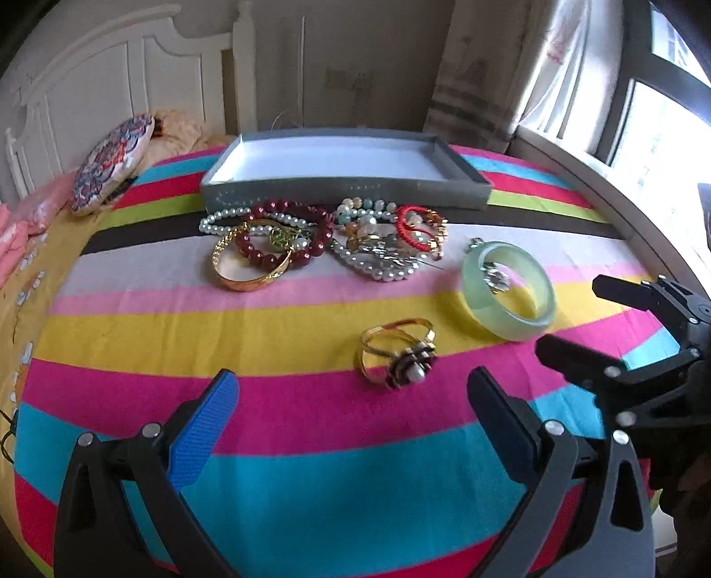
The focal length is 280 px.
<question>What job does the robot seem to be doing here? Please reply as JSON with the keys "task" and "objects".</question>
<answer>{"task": "apparently sorting or picking up jewellery, perhaps to put it in the tray", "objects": ["bracelets", "bangles", "beads", "shallow tray"]}</answer>
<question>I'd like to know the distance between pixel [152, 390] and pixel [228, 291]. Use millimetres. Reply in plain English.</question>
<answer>Estimated: 85 millimetres.</answer>
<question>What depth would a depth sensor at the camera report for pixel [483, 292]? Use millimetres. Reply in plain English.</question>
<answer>About 161 millimetres from the camera.</answer>
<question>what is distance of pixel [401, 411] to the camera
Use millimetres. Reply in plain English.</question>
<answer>The depth is 132 millimetres.</answer>
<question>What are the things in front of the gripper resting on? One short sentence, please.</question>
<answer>They are resting on a brightly coloured striped cloth.</answer>
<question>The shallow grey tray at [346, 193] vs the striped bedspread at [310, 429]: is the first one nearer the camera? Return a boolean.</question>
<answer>false</answer>
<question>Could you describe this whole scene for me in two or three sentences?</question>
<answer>Beaded bracelets, gold-coloured bangles and a pale green bangle lie on a multicoloured striped cloth, in front of a shallow grey tray with a white inside that looks empty. Dark gripper jaws reach in from the bottom and right edges of the view. Behind them are a white headboard with a patterned cushion on the left and a bright window with a curtain on the right.</answer>
